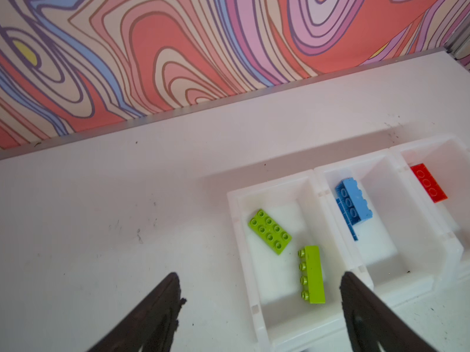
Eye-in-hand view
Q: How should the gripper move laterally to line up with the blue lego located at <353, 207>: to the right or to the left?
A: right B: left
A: A
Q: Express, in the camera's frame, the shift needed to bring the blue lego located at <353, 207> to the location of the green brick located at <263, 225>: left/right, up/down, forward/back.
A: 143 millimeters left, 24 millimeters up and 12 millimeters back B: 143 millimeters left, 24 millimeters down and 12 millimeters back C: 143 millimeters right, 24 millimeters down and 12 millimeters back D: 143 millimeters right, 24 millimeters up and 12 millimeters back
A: B
